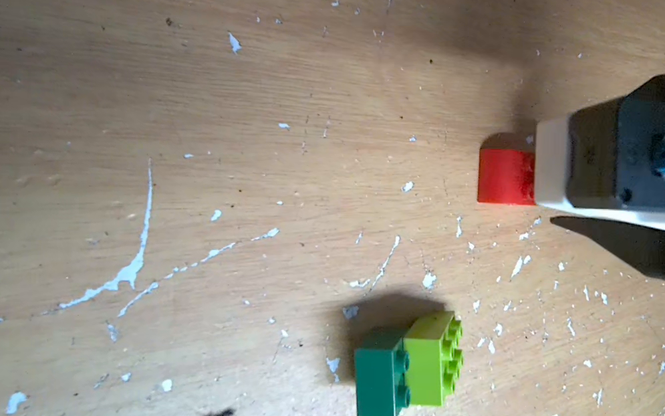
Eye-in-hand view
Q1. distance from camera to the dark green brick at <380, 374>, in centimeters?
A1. 21.3 centimeters.

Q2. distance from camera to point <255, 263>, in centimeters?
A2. 22.1 centimeters.

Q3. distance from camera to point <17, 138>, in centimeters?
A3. 18.7 centimeters.

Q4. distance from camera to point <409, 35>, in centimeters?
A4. 24.7 centimeters.

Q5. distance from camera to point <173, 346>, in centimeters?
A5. 20.9 centimeters.

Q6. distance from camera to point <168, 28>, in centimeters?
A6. 20.3 centimeters.

